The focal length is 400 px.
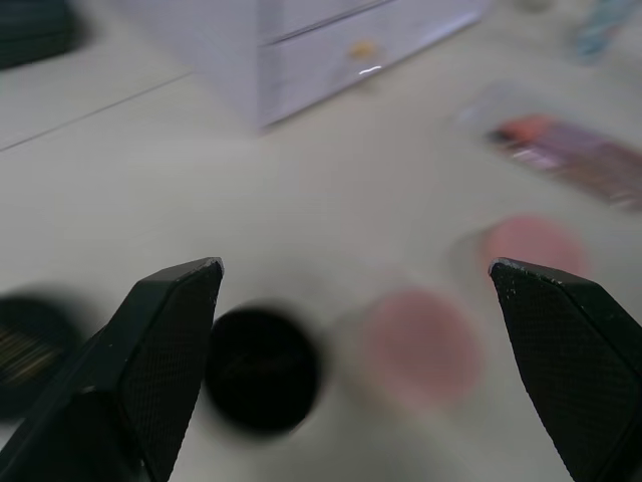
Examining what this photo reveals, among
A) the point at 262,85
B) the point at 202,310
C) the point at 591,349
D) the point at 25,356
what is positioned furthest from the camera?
the point at 262,85

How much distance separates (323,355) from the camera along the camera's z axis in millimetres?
181

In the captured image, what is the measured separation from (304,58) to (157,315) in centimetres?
20.9

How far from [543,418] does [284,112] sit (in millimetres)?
232

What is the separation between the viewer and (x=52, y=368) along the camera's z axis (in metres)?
0.15

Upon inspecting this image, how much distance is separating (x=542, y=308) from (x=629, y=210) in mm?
246

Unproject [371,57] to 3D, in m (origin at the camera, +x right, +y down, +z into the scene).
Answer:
(0.037, -0.131, 0.284)

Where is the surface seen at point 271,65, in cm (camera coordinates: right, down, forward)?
(-2.9, -10.0, 22.8)

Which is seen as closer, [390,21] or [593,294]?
[593,294]

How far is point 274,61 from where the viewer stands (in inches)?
8.91

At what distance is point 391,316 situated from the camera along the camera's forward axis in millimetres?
195

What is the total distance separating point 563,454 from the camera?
0.233 feet

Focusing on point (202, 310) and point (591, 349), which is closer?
point (591, 349)

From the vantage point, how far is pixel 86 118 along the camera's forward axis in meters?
0.27

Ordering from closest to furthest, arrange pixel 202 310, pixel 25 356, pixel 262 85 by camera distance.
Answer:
1. pixel 202 310
2. pixel 25 356
3. pixel 262 85

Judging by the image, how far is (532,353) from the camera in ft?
0.28

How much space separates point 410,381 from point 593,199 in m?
0.20

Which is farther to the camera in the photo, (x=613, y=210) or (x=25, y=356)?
(x=613, y=210)

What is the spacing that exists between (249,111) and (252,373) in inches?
6.87

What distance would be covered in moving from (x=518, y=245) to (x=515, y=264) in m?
0.16

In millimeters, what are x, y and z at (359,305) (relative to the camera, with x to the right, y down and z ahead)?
(20, 34, 200)

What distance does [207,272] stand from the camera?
91 mm

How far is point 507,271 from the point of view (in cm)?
9.3
